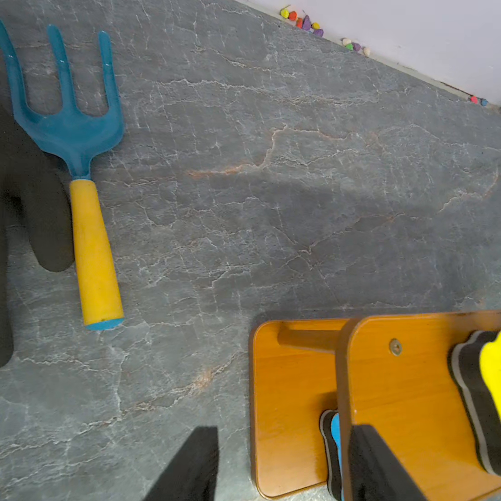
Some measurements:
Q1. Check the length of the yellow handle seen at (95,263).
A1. 0.103 m

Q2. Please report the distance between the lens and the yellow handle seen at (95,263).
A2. 0.212 m

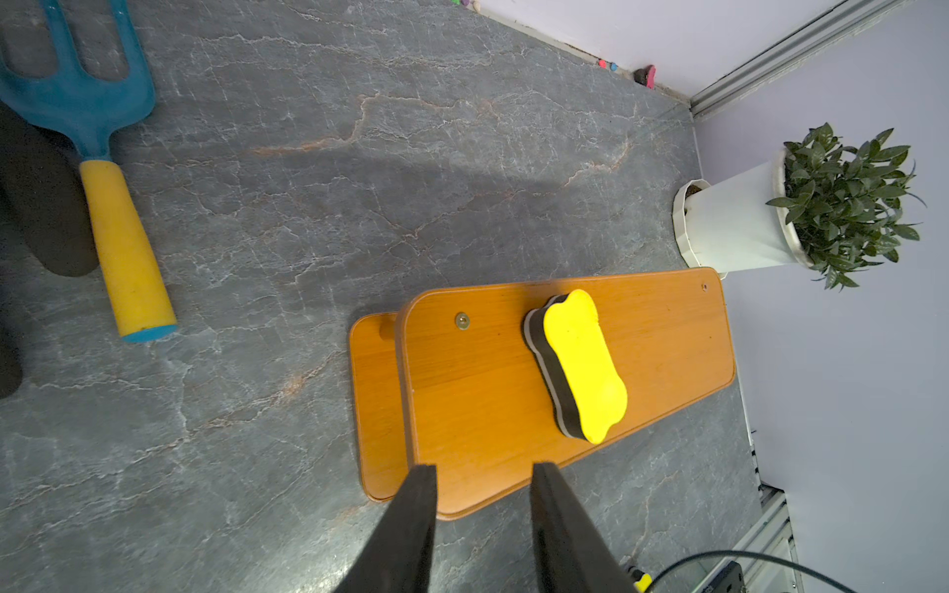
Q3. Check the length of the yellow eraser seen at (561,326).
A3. 0.074 m

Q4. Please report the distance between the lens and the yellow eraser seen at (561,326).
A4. 0.165 m

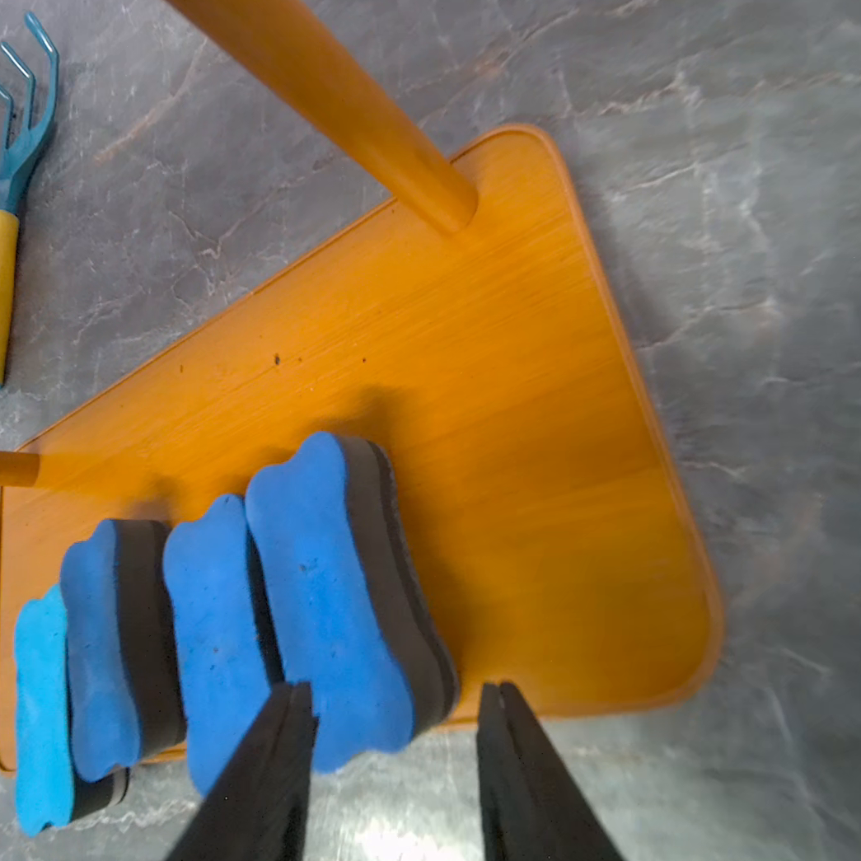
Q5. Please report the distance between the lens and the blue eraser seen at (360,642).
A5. 0.122 m

